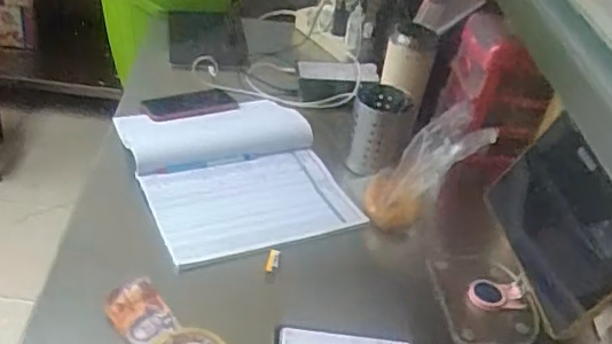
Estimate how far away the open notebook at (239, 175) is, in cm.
101.5
